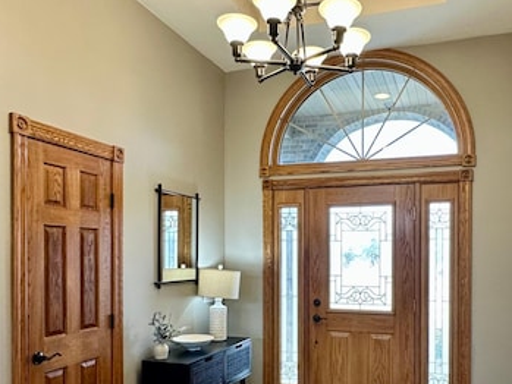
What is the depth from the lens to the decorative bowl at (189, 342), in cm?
378.5
